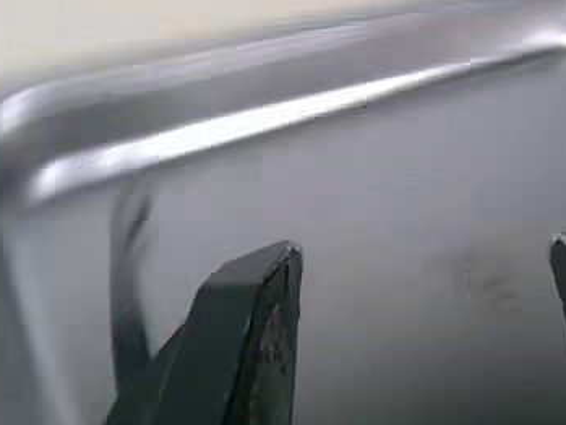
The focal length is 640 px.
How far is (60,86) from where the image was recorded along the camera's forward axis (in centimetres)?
22.8

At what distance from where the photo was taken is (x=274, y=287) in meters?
0.080

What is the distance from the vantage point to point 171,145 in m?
0.234

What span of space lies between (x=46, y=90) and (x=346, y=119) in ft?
0.359

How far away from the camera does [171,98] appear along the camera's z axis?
0.231 m

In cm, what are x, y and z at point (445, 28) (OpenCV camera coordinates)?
(7.1, -8.1, 27.1)

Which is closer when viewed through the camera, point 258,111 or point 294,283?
point 294,283

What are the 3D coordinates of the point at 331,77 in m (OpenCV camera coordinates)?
(0.020, -0.054, 0.254)

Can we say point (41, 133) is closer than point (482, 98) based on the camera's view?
Yes

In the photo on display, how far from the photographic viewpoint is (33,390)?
165 millimetres

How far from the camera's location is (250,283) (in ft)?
0.254

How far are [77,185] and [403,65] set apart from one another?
0.455ft

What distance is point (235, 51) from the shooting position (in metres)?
0.239

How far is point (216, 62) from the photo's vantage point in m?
0.236

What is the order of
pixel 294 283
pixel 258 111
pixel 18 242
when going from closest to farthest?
1. pixel 294 283
2. pixel 18 242
3. pixel 258 111

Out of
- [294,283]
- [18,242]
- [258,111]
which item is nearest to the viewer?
[294,283]

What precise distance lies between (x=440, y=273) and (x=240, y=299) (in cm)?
14.5

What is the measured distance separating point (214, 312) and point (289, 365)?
18mm

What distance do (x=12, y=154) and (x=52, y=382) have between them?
0.270ft

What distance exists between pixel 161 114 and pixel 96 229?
0.160ft

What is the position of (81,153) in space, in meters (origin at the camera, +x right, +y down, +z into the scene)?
(-0.065, -0.019, 0.218)

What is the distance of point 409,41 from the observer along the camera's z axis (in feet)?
0.870
